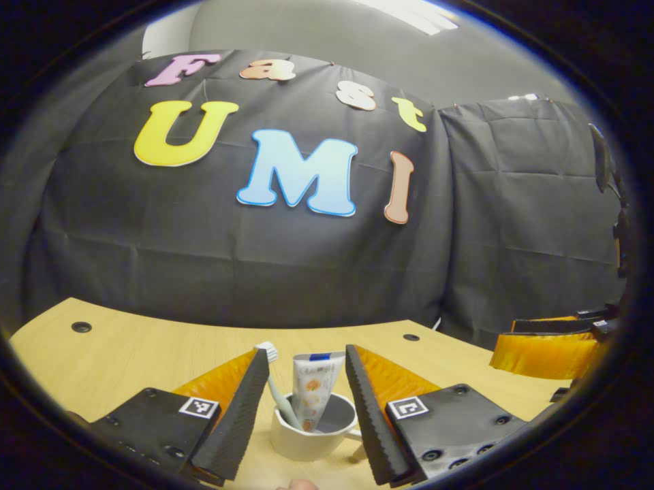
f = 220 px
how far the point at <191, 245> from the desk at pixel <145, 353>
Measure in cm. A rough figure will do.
38 centimetres
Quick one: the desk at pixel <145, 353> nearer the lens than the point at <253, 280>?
yes
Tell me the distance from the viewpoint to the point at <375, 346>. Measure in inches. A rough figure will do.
21 inches
